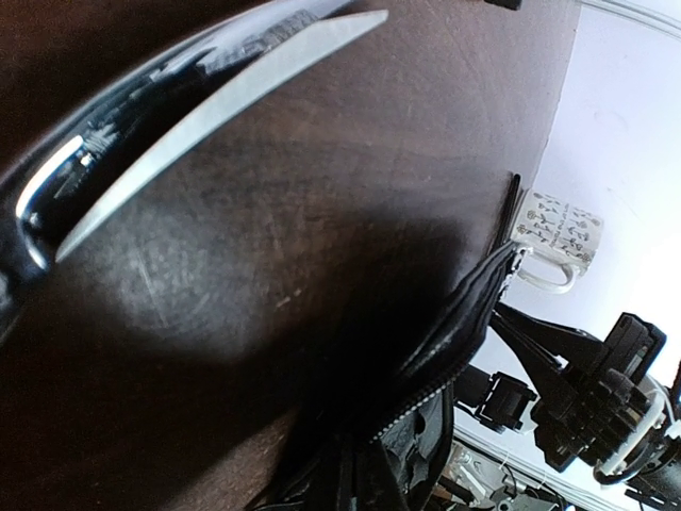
the surface at (388, 471) camera range	7.2 centimeters
distance from camera to the surface at (336, 266)	8.8 centimeters
camera range to the surface at (327, 285)	8.8 centimeters
camera range to the surface at (474, 94)	12.2 centimeters
estimated 3D distance, the surface at (474, 94) to the surface at (336, 266)	9.0 centimeters
the surface at (604, 134) minus the surface at (109, 365) depth	49.0 centimeters
